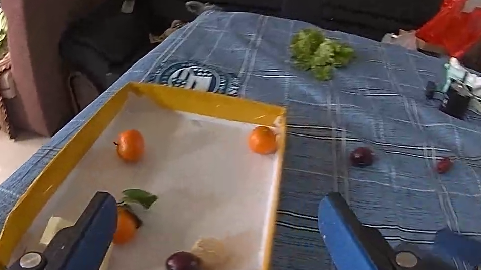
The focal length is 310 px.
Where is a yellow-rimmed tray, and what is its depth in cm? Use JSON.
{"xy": [219, 190], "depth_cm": 32.4}
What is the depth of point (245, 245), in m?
0.269
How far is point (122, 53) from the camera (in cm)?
133.1
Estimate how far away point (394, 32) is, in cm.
138.4
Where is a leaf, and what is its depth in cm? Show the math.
Position in the image: (140, 197)
Endpoints: (122, 193), (154, 202)
Apparent size = √((154 - 122)² + (202 - 193)²) = 33 px
True size ≈ 3.3 cm
Distance from the camera = focal length · true size / apparent size = 310 · 3.3 / 33 = 31.0 cm
